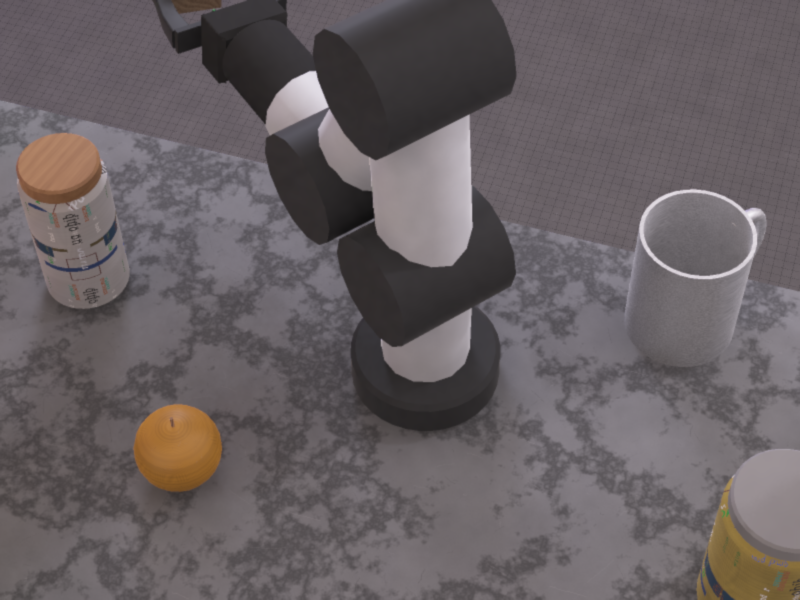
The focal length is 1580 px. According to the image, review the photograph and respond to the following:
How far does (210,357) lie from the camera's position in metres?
1.28

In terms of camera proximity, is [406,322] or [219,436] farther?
[219,436]

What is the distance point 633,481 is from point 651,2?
185.1 cm

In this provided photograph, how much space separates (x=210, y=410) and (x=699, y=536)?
0.39 metres

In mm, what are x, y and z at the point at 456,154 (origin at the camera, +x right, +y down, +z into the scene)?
(38, -97, 1046)

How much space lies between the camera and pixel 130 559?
1168 millimetres

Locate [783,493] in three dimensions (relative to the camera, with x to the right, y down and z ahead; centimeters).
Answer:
(25.2, 12.7, 103.4)

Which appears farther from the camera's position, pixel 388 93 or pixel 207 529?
pixel 207 529

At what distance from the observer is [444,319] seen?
1144 millimetres

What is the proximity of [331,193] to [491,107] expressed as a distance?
1.65 metres

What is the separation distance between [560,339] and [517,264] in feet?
0.28

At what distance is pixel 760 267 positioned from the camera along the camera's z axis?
8.255 ft

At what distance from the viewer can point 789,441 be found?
1.23 metres

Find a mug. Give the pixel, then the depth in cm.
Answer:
(683, 302), 120.5 cm

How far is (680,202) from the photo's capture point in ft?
4.07

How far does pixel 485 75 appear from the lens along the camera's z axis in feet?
3.27

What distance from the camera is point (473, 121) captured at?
272.0 cm

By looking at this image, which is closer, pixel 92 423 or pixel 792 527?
pixel 792 527
